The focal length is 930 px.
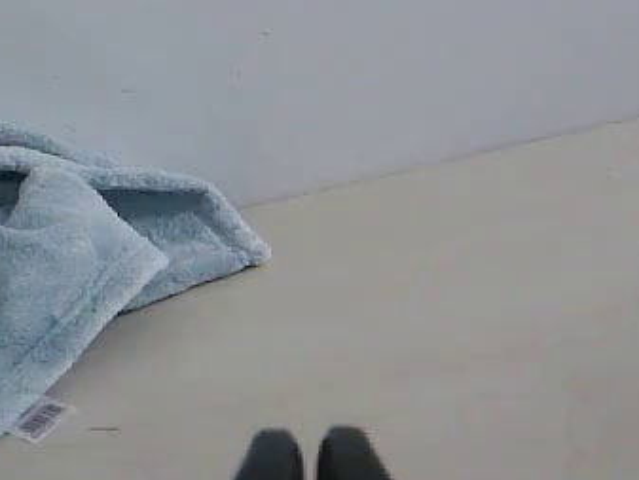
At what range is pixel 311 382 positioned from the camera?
0.475 meters

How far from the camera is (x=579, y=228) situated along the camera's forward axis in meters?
0.564

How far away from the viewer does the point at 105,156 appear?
2.186 feet

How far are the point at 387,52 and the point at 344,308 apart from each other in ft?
0.668

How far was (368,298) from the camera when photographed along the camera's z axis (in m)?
0.539

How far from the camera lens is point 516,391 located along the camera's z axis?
0.436 meters

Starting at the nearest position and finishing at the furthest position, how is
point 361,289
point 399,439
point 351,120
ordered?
point 399,439 → point 361,289 → point 351,120

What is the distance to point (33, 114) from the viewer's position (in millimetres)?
648

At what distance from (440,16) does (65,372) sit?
1.104 feet

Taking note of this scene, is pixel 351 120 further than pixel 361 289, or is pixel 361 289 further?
pixel 351 120

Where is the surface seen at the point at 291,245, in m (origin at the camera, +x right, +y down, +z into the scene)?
(-0.019, 0.004, 0.626)

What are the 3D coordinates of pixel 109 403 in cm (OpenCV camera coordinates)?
(-11.2, 8.7, 49.8)

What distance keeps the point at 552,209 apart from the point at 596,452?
0.228 metres

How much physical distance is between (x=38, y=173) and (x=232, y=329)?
0.155 meters

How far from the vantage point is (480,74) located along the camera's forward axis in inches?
26.03

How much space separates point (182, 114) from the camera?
0.657 meters

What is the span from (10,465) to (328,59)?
1.106 feet

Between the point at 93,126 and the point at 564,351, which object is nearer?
the point at 564,351

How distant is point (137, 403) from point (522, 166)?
12.74 inches

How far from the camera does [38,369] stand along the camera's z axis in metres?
0.525

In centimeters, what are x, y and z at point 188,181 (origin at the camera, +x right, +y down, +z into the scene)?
(-8.6, -3.9, 61.2)

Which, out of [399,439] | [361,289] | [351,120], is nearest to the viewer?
[399,439]

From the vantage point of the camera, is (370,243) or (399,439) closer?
(399,439)
